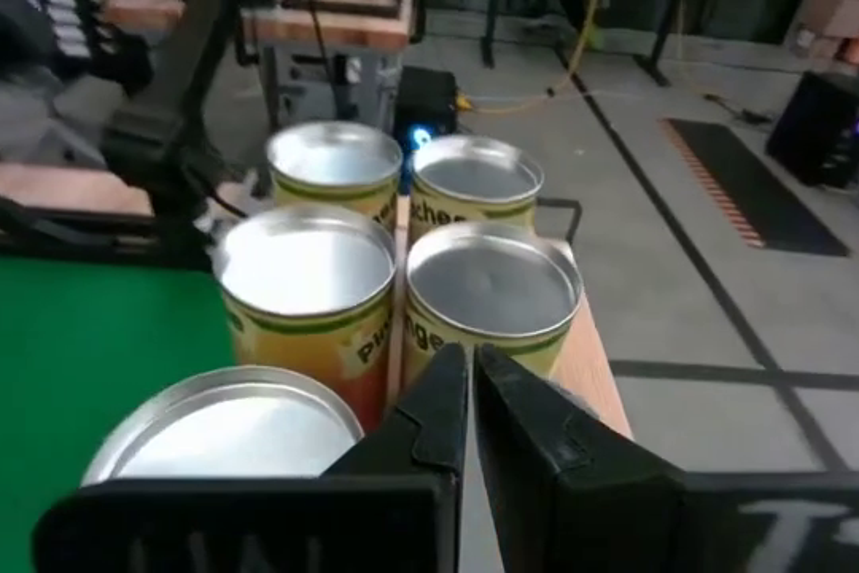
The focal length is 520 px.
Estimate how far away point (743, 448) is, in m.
1.447
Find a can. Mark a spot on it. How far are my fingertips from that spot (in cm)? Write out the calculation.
Where the fingertips would meet: at (478, 372), depth ≈ 10.9 cm
Can: at (303, 260), depth ≈ 19.6 cm
Forward = object depth - fingertip depth = 19.6 - 10.9 = 8.7 cm
Right of the fingertips ≈ -5.8 cm
Down from the fingertips ≈ -2.8 cm
Total distance = √(forward² + right² + down²) = √(8.7² + (-5.8)² + (-2.8)²) = 10.8 cm
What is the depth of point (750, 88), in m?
4.291
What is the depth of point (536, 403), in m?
0.077
